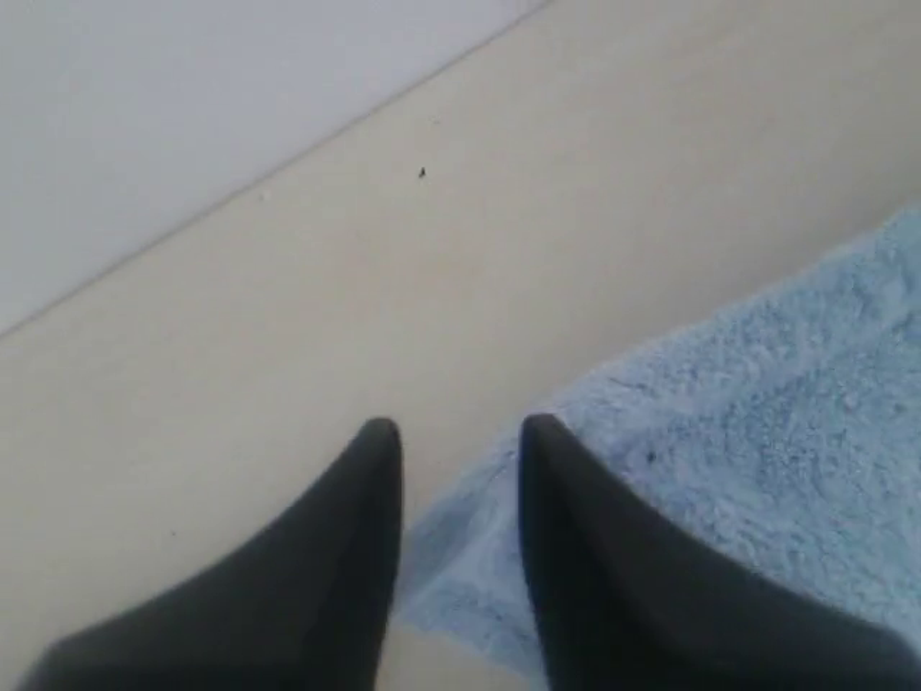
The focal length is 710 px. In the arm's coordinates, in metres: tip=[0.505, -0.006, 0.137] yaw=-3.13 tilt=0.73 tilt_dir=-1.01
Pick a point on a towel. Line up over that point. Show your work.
Towel: at (750, 434)
Where the gripper would land: (644, 500)
Offset right in the image ≈ 0.037 m
Offset up in the image ≈ 0.023 m
Image right, in the arm's axes = (cos(yaw), sin(yaw)) = (cos(-3.13), sin(-3.13)) = (-1.000, -0.012)
Image up, in the arm's axes = (-sin(yaw), cos(yaw)) = (0.012, -1.000)
Move = offset right * image right + offset up * image up = 0.037 * (-1.000, -0.012) + 0.023 * (0.012, -1.000) = (-0.037, -0.023) m
Goal = tip + move = (0.505, -0.006) + (-0.037, -0.023) = (0.468, -0.029) m
Length of the move = sqrt((-0.037)^2 + (-0.023)^2) = 0.044 m
Lined up to begin with (within 0.02 m)? 0.044 >= 0.02, so no
